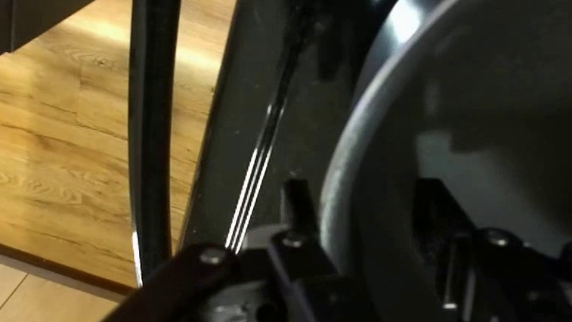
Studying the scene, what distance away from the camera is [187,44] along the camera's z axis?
3.863ft

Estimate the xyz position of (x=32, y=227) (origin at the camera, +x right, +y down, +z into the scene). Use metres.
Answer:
(-0.711, 0.186, 1.535)

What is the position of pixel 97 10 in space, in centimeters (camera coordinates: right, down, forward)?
(-40.1, -31.8, 116.6)

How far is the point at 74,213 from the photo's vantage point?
1.486 metres

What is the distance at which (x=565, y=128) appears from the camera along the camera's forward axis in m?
0.188

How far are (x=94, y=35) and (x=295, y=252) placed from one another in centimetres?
119.0

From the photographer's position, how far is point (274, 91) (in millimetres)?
215

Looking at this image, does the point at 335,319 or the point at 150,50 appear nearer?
the point at 335,319

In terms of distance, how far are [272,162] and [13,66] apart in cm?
123.4

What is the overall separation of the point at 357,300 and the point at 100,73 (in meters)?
1.246

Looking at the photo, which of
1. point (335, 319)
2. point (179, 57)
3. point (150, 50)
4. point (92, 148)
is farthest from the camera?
point (92, 148)

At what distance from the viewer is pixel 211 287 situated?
110mm

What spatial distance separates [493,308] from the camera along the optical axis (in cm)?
11.6

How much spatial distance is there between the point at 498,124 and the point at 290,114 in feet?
0.254

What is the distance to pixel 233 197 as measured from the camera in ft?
0.800

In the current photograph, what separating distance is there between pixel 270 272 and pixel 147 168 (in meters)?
0.229

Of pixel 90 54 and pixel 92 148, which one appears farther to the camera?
pixel 92 148

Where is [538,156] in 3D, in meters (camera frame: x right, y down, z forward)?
(0.086, -0.002, 0.193)

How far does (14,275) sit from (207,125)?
1.481 meters

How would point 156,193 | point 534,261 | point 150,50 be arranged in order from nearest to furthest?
1. point 534,261
2. point 150,50
3. point 156,193

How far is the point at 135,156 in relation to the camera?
32.6cm

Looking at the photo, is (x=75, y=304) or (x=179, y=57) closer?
(x=179, y=57)

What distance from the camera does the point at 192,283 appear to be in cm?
10.9
